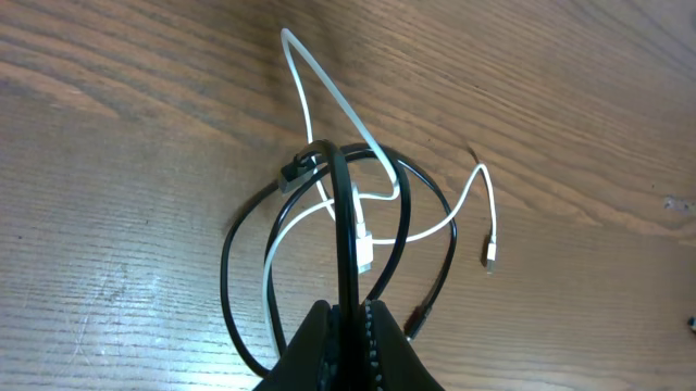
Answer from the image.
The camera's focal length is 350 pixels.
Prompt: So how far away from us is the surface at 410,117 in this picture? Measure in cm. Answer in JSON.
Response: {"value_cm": 28.6}

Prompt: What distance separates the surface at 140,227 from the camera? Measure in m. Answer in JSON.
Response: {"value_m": 0.223}

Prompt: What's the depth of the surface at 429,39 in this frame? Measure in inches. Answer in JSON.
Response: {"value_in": 11.3}

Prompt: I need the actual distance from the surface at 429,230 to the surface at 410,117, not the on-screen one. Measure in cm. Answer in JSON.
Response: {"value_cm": 9.5}

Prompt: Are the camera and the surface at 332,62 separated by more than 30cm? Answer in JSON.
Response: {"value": false}

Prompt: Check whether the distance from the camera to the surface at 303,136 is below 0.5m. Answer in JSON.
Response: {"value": true}

